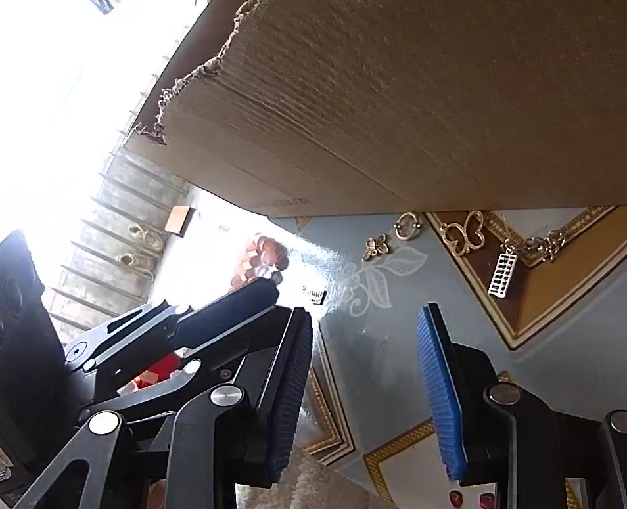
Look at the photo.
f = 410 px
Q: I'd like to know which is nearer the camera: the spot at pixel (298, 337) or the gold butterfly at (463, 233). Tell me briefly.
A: The spot at pixel (298, 337) is closest.
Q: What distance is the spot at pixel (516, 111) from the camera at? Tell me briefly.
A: It's roughly 7.8 cm from the lens.
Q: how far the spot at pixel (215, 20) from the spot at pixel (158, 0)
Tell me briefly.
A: Roughly 264.3 cm.
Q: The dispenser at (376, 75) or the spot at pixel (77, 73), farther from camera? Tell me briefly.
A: I don't see any dispenser in this image.
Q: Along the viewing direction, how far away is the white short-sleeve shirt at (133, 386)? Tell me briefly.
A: This image doesn't seem to have a white short-sleeve shirt in it.
